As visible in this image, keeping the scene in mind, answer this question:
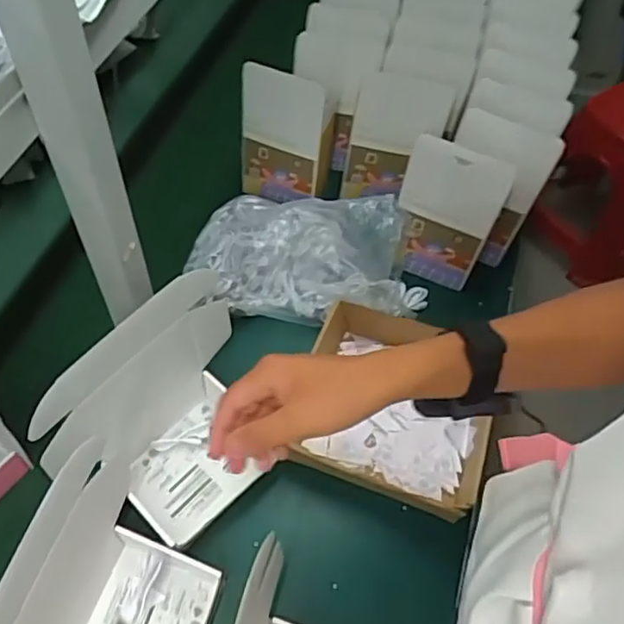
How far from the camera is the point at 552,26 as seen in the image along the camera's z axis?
2.909ft

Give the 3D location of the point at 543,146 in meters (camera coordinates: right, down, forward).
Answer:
(0.265, -0.193, 0.729)

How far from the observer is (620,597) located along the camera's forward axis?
33.3 centimetres

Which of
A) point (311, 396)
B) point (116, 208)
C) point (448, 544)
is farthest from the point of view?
point (448, 544)

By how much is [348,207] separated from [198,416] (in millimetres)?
312

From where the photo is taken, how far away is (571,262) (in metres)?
1.712

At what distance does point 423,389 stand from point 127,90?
3.602 ft

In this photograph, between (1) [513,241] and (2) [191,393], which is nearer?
(2) [191,393]

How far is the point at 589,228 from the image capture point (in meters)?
1.629

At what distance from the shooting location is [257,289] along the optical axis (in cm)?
81.1

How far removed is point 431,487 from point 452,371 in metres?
0.319

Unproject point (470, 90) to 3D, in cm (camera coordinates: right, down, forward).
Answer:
(19.5, -27.7, 77.1)

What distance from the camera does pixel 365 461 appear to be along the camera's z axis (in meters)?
0.715

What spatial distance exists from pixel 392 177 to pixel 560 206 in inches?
34.46

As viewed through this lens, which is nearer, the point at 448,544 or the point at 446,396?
the point at 446,396

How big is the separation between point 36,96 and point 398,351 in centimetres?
31.9

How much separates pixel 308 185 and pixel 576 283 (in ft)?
3.785

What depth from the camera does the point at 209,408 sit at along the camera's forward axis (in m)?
0.740

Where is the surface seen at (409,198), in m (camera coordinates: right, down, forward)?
(0.120, -0.143, 0.769)

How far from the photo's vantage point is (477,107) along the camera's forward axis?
734mm

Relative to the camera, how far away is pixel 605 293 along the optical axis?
46.6 cm

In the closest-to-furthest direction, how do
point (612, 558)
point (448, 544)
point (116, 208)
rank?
point (612, 558) → point (116, 208) → point (448, 544)

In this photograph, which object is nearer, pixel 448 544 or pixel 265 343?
pixel 448 544
